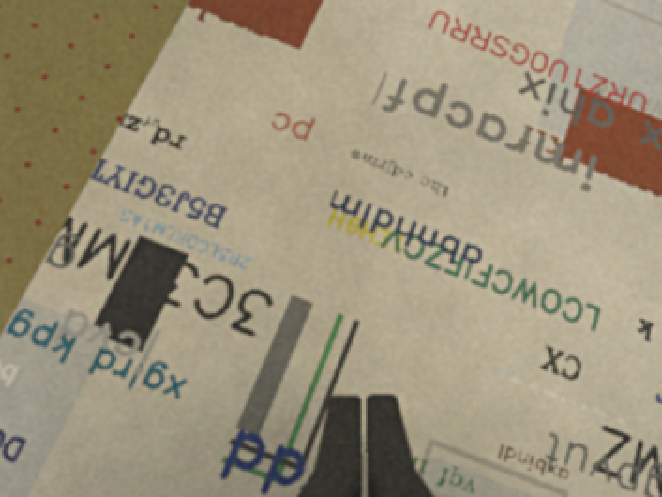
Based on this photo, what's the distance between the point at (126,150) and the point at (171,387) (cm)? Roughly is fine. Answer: 6 centimeters
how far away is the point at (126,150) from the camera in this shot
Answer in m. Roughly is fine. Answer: 0.15 meters
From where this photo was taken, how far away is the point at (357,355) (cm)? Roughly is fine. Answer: 14 centimeters
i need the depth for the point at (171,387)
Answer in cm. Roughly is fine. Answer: 14 centimeters
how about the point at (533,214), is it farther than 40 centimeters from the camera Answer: No
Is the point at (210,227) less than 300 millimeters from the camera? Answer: Yes
